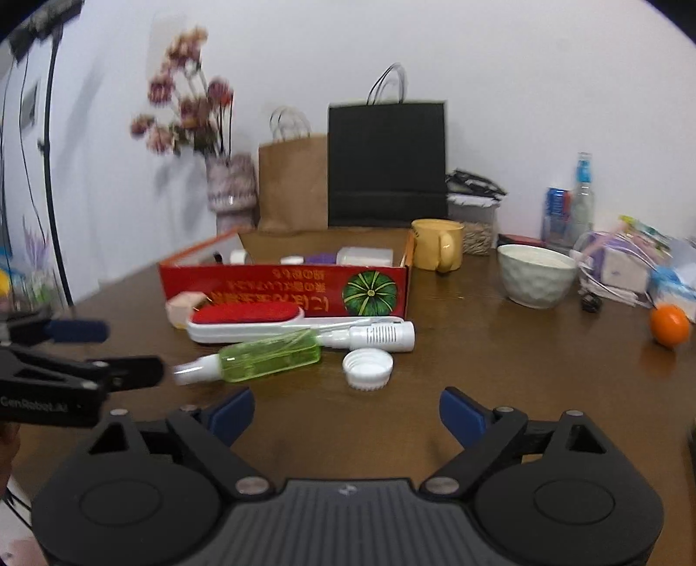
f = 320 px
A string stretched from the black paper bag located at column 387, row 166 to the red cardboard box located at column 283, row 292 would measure 403 mm.
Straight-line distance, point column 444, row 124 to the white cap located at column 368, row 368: 531 mm.
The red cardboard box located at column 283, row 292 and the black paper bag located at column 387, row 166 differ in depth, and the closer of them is the red cardboard box.
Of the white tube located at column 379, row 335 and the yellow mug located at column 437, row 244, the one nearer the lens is the white tube.
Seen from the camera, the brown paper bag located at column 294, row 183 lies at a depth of 717 mm.
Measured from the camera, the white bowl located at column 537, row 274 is 358 mm away.
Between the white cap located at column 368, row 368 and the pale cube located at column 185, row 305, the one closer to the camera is the white cap.
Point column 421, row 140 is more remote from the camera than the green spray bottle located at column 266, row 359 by 302 mm.
